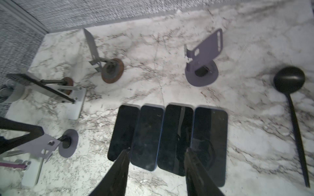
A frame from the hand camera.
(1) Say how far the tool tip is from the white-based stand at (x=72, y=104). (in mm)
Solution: Approximately 424 millimeters.
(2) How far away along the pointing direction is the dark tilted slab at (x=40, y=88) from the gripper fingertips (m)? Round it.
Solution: Approximately 0.21 meters.
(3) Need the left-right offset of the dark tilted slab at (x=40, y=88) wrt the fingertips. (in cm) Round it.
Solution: 30 centimeters to the left.
